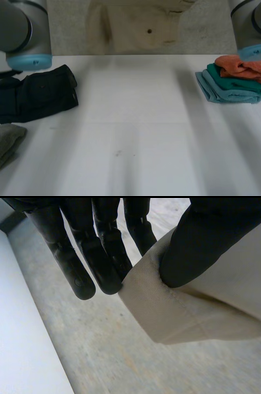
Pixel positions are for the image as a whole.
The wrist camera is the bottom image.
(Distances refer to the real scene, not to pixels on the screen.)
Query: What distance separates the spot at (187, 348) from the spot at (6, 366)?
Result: 52.7 cm
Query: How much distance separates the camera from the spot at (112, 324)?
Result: 64.1 cm
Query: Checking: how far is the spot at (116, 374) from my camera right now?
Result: 56.7 cm
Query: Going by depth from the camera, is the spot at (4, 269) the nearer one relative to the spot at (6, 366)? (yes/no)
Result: no
